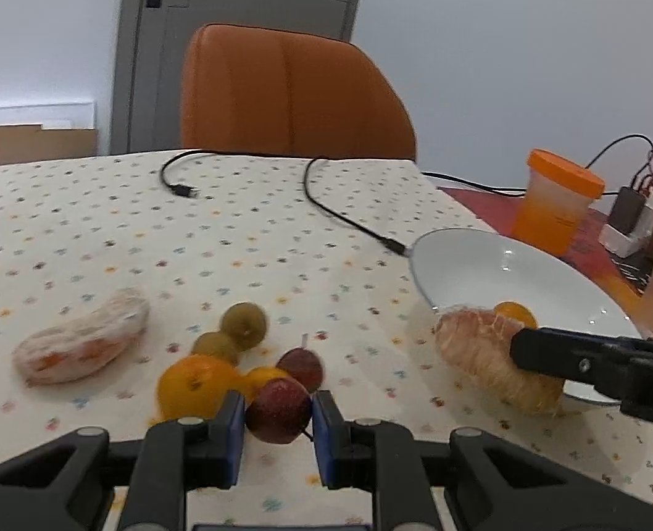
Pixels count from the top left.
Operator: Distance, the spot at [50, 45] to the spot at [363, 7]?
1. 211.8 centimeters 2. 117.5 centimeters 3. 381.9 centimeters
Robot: 2.
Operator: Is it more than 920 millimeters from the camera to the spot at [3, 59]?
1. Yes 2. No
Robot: 1.
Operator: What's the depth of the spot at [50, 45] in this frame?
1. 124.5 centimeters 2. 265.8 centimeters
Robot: 1.
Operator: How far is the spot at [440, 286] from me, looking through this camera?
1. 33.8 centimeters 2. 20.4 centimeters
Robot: 1.
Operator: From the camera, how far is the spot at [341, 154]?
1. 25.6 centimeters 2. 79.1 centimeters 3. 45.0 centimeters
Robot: 2.
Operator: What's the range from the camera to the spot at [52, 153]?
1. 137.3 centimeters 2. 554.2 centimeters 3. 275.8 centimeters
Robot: 1.
